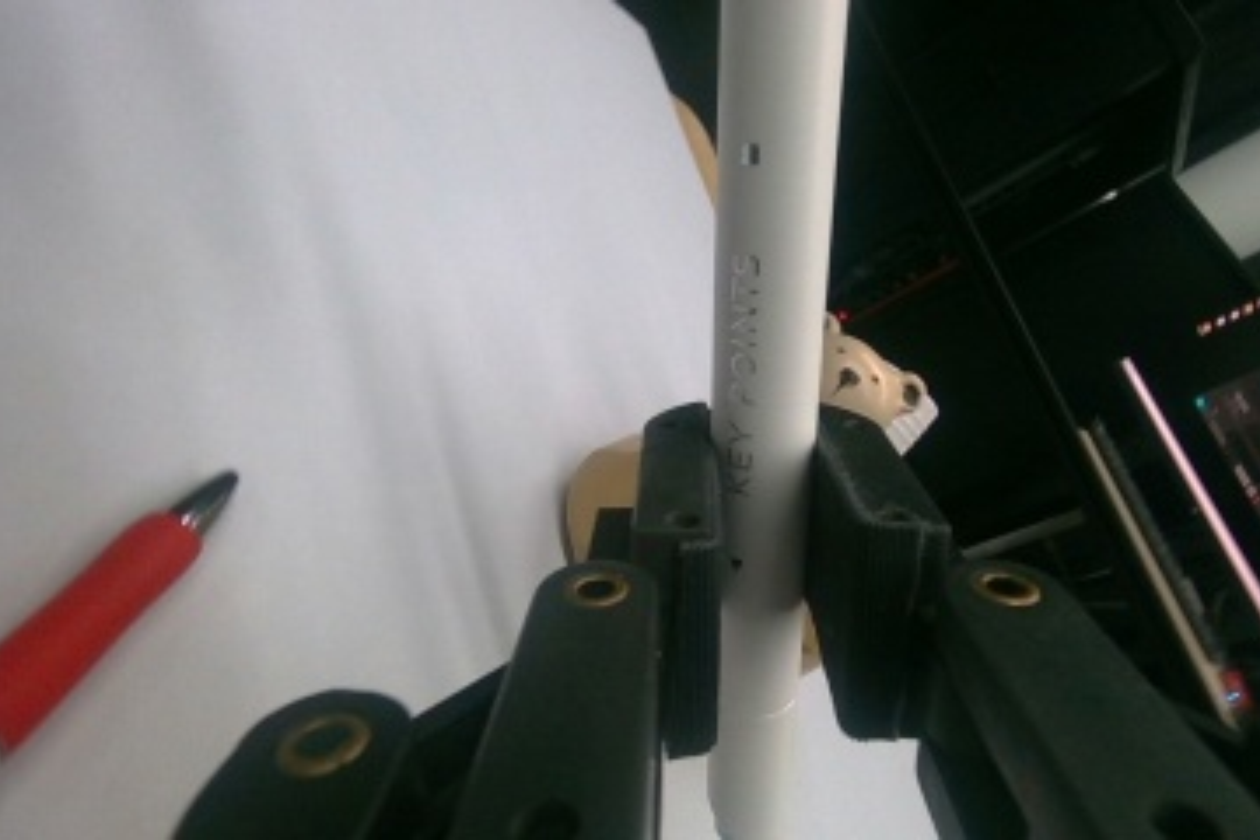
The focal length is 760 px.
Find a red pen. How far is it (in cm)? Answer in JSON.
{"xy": [12, 687], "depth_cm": 10.3}
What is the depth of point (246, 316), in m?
0.169
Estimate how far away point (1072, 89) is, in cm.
129.2
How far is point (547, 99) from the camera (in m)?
0.342
